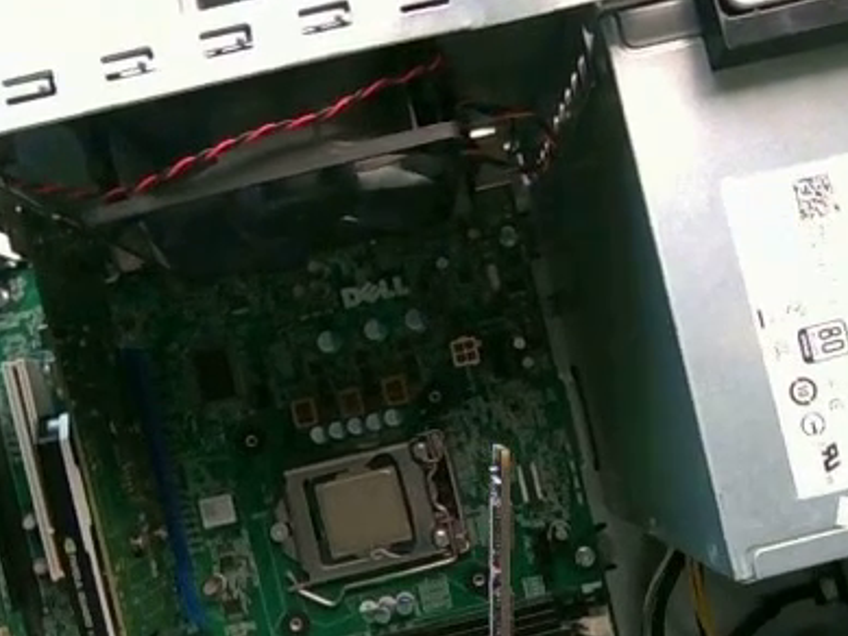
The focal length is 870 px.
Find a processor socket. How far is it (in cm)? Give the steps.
Position in the image: (373, 515)
Edge pixels: (290, 538), (456, 492)
Apparent size = √((456 - 290)² + (538 - 492)²) = 172 px
True size ≈ 6.8 cm
Distance from the camera = focal length · true size / apparent size = 870 · 6.8 / 172 = 34.4 cm
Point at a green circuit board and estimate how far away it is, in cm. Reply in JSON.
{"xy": [384, 345], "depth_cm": 34.5}
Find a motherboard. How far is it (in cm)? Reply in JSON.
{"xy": [223, 475], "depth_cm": 34.4}
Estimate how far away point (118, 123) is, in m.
0.198
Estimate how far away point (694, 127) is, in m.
0.205
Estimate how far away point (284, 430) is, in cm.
34.4
